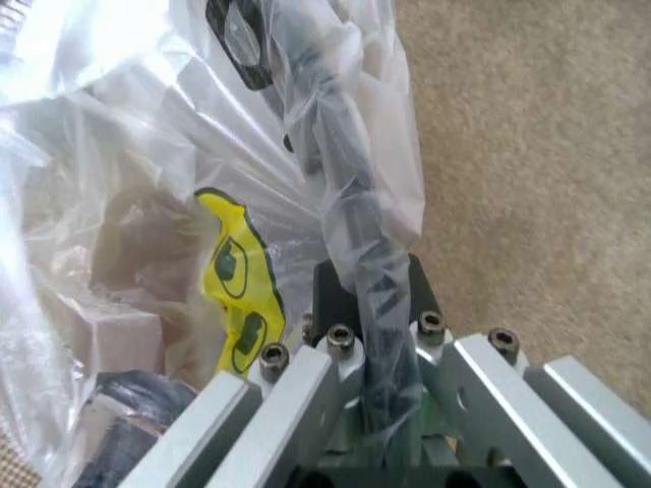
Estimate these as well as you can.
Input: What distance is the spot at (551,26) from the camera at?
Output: 31.6 cm
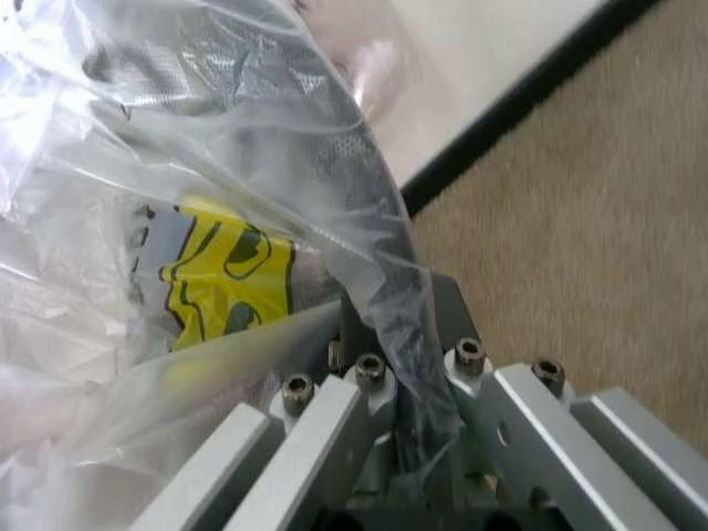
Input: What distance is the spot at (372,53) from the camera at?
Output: 35.6 cm
